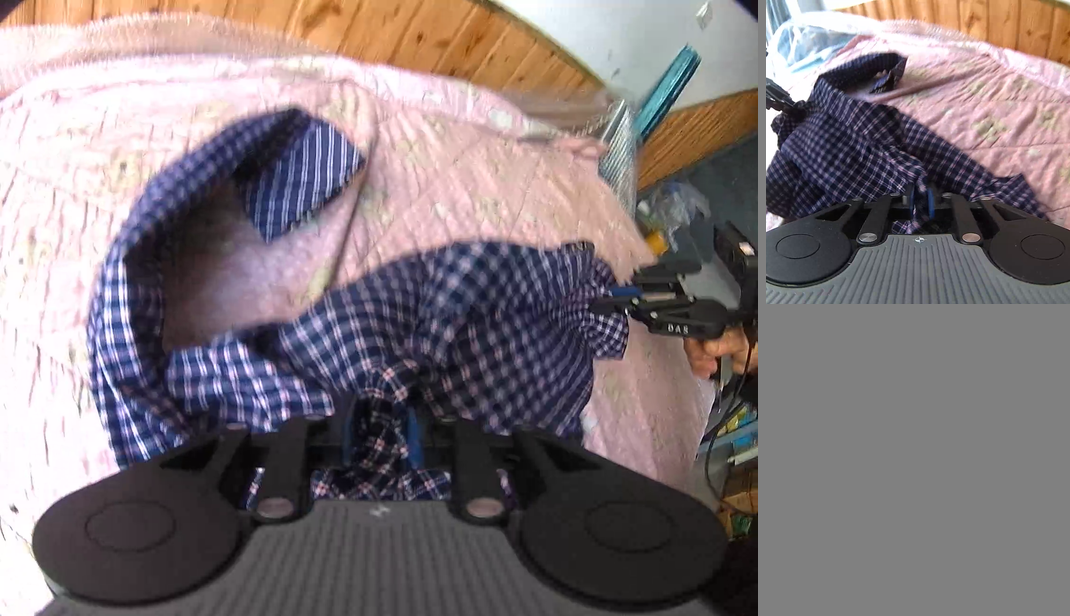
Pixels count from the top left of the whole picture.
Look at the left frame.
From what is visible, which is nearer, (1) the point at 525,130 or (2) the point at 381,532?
(2) the point at 381,532

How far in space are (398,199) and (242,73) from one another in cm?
27.0

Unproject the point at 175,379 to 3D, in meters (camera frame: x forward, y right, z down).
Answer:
(0.155, -0.104, 0.029)

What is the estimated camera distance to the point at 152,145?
0.25 metres

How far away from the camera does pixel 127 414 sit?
5.17 inches

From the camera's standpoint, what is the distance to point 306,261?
10.08 inches

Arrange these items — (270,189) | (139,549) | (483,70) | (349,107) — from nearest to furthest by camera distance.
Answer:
(139,549) < (270,189) < (349,107) < (483,70)

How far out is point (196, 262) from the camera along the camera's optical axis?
8.68 inches

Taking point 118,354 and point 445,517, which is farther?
point 118,354

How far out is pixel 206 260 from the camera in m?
0.23

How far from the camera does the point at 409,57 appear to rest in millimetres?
454

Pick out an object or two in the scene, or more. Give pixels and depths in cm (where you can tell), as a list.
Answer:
- quilt (474,180): 41.9 cm
- shirt (426,327)

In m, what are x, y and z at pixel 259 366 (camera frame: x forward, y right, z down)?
(0.159, -0.058, 0.021)

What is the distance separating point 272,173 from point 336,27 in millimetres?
324

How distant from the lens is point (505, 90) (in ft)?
1.85

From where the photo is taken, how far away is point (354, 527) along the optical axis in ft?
0.18

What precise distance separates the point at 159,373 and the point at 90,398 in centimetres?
6.3

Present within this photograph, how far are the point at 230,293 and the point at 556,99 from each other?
0.79 m
